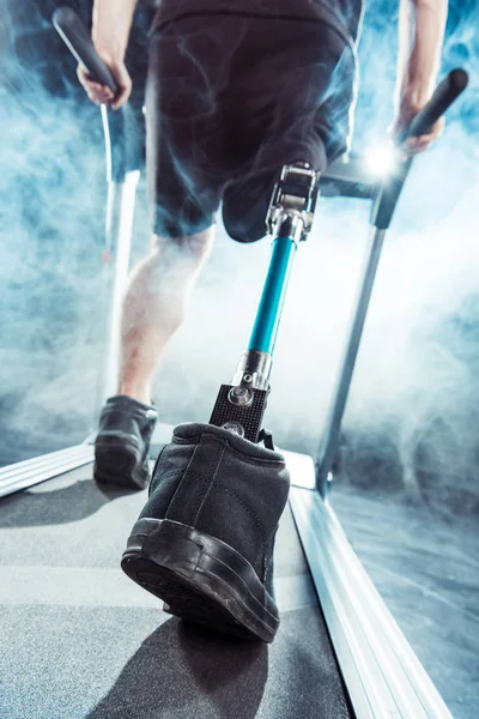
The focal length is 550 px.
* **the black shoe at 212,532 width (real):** 0.118 meters
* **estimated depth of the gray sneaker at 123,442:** 0.795 meters
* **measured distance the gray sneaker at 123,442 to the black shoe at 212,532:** 0.395 meters
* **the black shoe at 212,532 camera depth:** 0.428 meters
